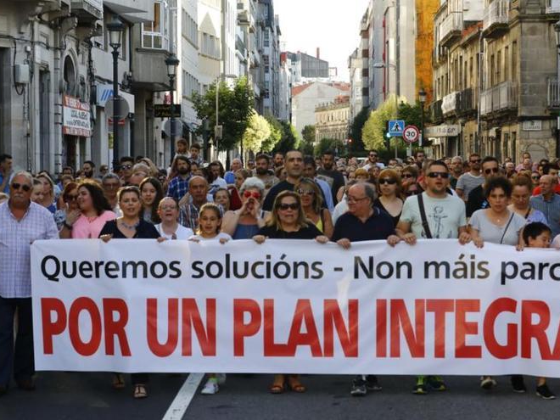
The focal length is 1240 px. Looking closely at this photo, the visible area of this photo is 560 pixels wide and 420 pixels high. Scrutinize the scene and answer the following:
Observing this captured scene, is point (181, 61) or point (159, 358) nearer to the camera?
point (159, 358)

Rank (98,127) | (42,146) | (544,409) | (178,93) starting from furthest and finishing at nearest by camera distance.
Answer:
1. (178,93)
2. (98,127)
3. (42,146)
4. (544,409)

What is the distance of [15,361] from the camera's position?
379 inches

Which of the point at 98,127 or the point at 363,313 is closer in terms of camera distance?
the point at 363,313

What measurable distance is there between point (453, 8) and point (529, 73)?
18825 mm

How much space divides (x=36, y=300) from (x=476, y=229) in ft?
11.5

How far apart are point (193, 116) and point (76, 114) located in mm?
34750

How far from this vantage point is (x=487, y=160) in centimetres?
1543

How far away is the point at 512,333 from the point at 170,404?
2.60 metres

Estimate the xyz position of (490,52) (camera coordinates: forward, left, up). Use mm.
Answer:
(52685, -9006, 6742)

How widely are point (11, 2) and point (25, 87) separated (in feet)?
6.57

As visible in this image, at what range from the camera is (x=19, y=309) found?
31.8ft

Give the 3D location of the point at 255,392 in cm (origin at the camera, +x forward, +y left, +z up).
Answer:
(938, 18, -138)

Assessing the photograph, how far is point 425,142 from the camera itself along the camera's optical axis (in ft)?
169

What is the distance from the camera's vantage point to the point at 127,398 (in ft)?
30.2

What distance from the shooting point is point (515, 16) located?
46187 millimetres

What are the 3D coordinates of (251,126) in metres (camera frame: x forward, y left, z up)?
(73.37, 1.68, 4.93)

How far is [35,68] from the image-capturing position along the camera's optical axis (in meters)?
29.5

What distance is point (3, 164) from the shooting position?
61.2ft

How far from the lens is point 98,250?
966cm

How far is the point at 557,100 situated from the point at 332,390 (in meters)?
37.4

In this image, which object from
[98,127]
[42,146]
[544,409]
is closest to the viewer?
[544,409]
